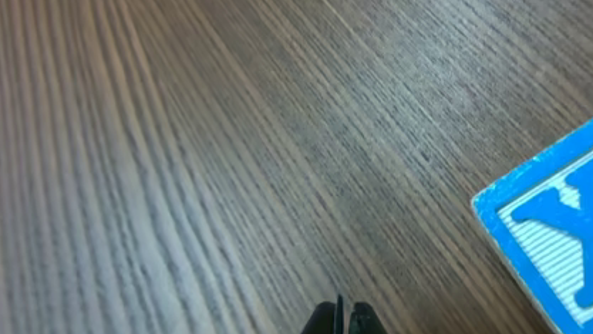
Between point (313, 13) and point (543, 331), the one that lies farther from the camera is point (313, 13).
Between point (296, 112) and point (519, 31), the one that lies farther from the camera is point (296, 112).
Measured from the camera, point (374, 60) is 5.2 in away.
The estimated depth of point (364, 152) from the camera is 5.0 in.
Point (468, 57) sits 4.7 in from the camera.
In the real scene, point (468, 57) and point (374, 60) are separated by 1.1 in, point to point.
